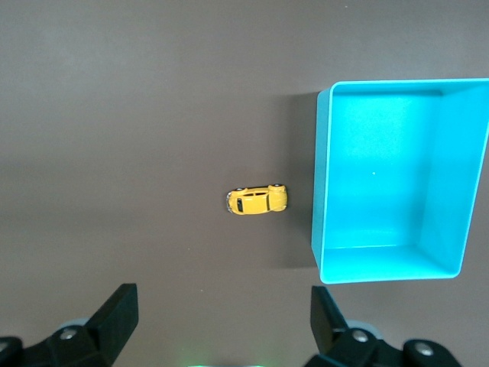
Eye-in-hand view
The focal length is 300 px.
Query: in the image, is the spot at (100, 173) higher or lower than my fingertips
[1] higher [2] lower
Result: 1
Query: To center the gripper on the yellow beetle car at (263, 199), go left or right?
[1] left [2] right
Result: 2
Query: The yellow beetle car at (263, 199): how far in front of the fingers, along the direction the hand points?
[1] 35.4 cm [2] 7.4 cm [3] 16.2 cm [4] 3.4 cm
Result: 1
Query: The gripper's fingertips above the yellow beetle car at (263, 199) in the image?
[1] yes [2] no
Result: 2
